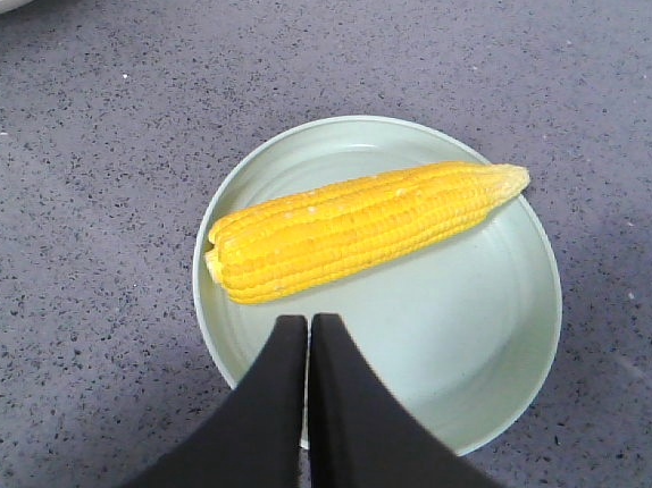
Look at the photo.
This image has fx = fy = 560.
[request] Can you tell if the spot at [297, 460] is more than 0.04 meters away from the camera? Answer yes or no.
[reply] Yes
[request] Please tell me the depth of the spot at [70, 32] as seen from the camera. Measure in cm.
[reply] Roughly 36.6 centimeters
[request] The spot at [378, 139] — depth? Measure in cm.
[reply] Roughly 33.8 centimeters
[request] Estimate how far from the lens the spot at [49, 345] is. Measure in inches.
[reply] Roughly 11.2 inches
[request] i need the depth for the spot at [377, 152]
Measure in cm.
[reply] Roughly 33.9 centimeters
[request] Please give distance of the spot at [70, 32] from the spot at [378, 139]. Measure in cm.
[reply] Roughly 21.8 centimeters
